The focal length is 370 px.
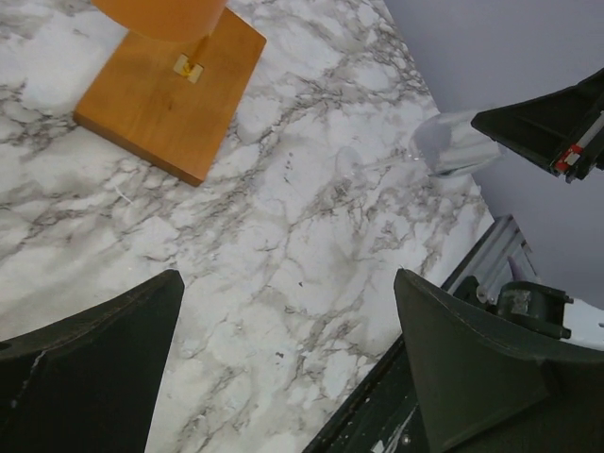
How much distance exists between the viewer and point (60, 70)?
0.321 m

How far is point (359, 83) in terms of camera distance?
560 mm

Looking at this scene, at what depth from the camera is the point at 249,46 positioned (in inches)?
16.72

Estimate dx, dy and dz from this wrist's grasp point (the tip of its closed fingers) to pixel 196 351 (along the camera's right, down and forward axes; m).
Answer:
(-0.091, 0.090, 0.184)

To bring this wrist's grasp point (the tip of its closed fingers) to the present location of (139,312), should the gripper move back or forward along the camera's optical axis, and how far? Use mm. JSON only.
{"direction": "back", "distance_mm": 39}

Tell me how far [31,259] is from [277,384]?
24.3cm

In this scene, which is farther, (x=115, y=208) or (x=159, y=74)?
(x=159, y=74)

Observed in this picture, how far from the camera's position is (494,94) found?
633 millimetres

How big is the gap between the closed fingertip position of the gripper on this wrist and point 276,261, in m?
0.256

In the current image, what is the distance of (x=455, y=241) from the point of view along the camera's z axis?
610 mm

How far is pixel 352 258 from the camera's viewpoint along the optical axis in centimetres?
46.8

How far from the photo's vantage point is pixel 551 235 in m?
0.692

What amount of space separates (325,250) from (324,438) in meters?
0.204

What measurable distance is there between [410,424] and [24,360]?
0.482 metres

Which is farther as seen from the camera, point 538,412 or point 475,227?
point 475,227

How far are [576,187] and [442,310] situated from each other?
0.685 metres

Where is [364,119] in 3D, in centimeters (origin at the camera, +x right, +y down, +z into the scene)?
(8.8, -16.6, 54.8)

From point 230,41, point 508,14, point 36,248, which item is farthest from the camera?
point 508,14

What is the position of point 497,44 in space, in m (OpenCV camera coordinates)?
(0.315, -0.305, 0.598)

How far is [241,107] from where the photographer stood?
16.65 inches

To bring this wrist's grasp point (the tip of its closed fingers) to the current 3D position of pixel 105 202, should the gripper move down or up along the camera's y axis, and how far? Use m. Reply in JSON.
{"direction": "up", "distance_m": 0.044}

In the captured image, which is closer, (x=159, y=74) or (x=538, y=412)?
(x=538, y=412)

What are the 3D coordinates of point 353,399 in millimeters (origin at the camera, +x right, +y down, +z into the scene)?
(55, 193, 421)

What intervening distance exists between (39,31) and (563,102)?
44.7cm

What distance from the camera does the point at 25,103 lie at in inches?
11.80

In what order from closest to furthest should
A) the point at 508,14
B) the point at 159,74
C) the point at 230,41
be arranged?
the point at 159,74 → the point at 230,41 → the point at 508,14

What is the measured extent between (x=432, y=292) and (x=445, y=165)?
0.301m
